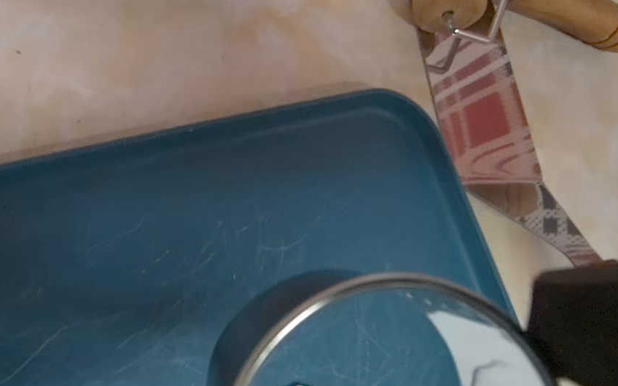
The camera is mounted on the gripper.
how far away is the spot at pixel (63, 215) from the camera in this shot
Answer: 7.4 in
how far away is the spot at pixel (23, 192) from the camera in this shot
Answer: 7.2 in
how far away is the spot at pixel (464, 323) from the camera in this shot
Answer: 4.4 in
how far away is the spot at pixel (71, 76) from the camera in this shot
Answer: 8.2 in
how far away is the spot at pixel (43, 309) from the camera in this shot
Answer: 7.0 in
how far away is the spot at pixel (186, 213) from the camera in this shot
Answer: 8.5 in
